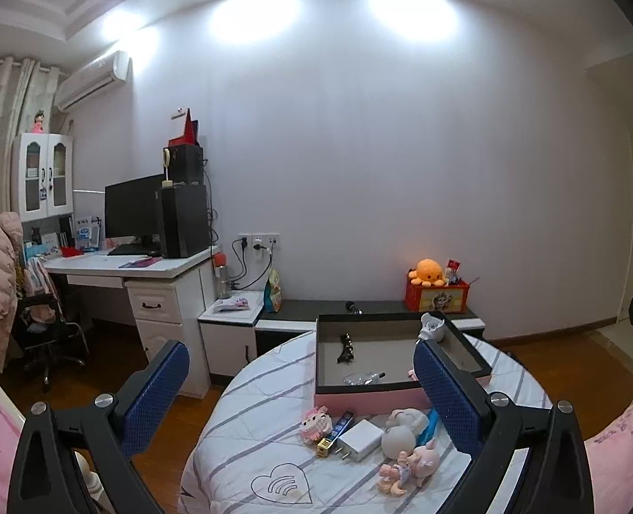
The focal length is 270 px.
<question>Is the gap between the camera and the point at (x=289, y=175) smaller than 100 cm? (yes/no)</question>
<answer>No</answer>
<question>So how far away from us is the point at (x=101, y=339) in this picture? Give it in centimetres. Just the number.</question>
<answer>163.6</answer>
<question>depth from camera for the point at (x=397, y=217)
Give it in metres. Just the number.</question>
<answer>1.463</answer>
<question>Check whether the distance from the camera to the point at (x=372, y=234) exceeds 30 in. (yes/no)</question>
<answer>Yes</answer>
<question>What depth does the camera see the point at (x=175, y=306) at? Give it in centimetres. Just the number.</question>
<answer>107.7</answer>
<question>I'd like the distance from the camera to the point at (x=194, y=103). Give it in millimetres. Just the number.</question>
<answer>1381</answer>
